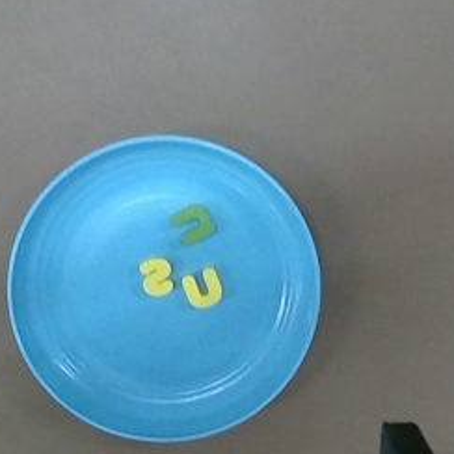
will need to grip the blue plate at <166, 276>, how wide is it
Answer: 19.7 cm.
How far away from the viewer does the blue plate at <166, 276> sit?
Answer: 47.0 cm.
